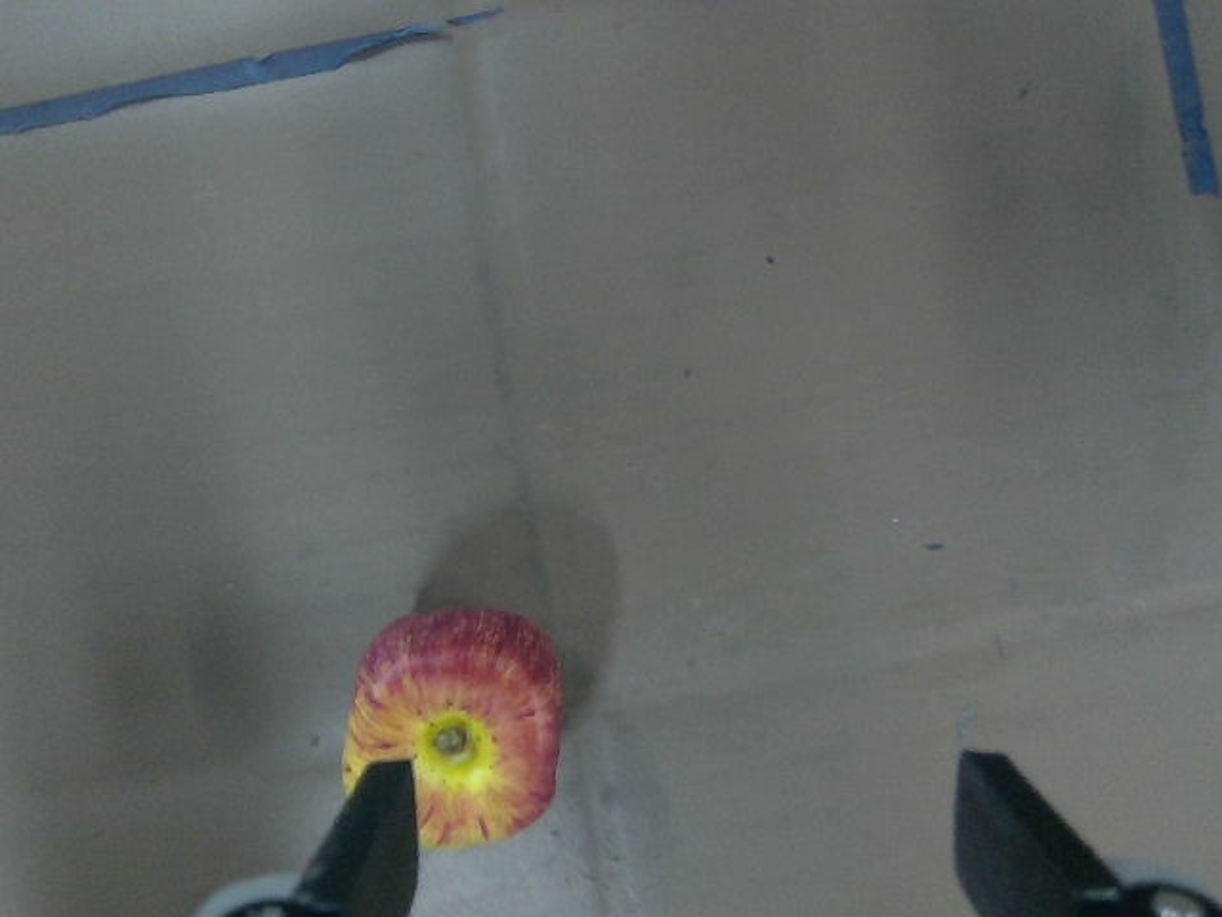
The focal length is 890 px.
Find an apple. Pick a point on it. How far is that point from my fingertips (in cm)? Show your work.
Where the fingertips would meet: pixel (680, 780), depth: about 16.0 cm
Apple: pixel (461, 682), depth: about 23.9 cm
Forward = object depth - fingertip depth = 23.9 - 16.0 = 7.9 cm
Right of the fingertips: about -5.3 cm
Down from the fingertips: about 0.2 cm
Total distance = sqrt(forward^2 + right^2 + down^2) = sqrt(7.9^2 + (-5.3)^2 + 0.2^2) = 9.5 cm
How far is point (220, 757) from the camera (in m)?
0.300
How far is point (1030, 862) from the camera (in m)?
0.118
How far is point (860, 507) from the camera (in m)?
0.300
